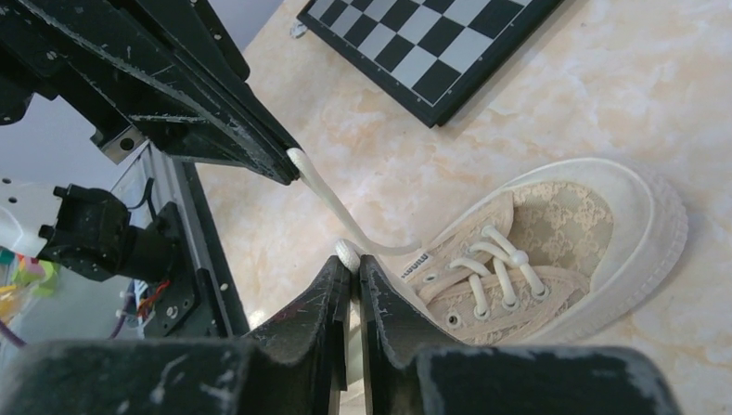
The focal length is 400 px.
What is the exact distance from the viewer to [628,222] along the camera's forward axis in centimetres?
19.8

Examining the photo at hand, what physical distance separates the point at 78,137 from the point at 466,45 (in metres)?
0.66

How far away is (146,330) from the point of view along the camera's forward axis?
49.4 cm

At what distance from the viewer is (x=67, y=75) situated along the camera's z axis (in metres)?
0.16

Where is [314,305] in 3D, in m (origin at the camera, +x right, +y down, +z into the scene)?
(-0.012, 0.023, 0.093)

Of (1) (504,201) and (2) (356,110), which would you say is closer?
(1) (504,201)

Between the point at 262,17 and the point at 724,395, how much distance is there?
723 mm

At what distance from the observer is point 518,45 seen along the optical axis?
1.094ft

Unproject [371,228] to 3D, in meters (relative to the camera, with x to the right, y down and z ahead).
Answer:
(0.005, 0.019, 0.358)

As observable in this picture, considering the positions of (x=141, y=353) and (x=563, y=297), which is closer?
(x=141, y=353)

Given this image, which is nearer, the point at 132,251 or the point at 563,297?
the point at 563,297

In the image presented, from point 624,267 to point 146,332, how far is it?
0.51m

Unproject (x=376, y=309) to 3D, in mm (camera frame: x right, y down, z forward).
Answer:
(2, 23, 92)

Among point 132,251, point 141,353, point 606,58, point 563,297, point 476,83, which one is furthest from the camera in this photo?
point 132,251

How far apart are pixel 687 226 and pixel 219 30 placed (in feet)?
0.84

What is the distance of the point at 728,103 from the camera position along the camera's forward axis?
236mm

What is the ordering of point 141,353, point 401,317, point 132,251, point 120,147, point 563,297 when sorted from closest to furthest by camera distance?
point 141,353, point 401,317, point 120,147, point 563,297, point 132,251

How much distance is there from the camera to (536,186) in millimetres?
234

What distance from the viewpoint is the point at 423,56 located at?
1.209 feet

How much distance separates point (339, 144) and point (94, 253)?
28.5 cm

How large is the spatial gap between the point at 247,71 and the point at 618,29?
268 mm

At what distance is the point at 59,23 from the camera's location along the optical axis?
126 millimetres

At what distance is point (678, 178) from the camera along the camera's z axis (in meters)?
0.24
